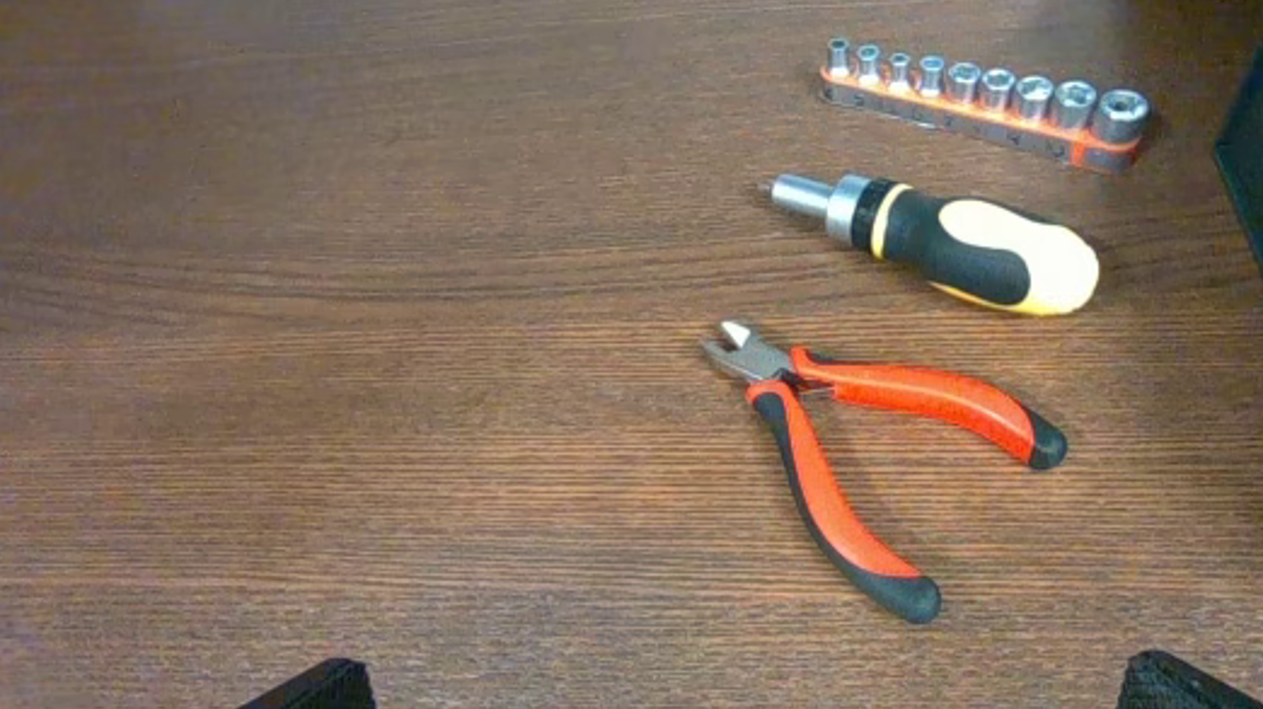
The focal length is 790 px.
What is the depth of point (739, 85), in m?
0.327
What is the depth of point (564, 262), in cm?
28.4
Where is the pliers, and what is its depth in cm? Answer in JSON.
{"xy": [947, 395], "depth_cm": 22.2}
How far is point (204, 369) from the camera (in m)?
0.277
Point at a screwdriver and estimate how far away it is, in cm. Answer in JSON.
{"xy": [1005, 260], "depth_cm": 22.7}
